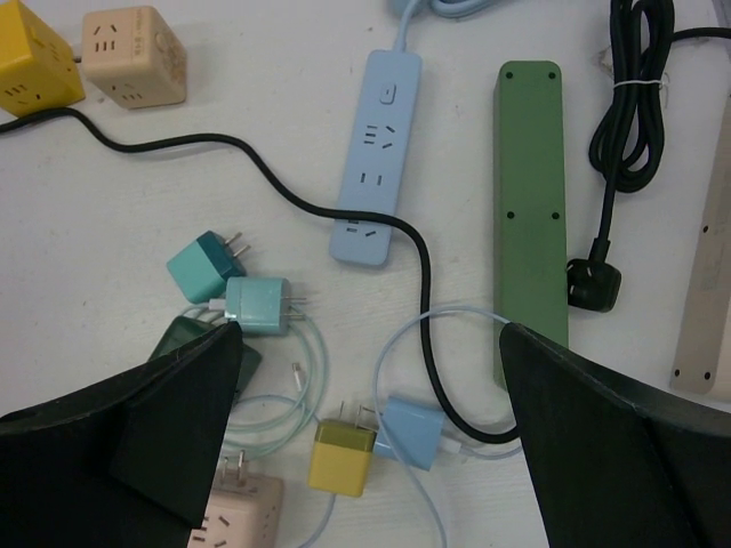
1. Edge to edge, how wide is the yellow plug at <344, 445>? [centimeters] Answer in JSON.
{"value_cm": 4.0}
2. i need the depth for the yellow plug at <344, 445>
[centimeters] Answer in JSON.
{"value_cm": 30.8}
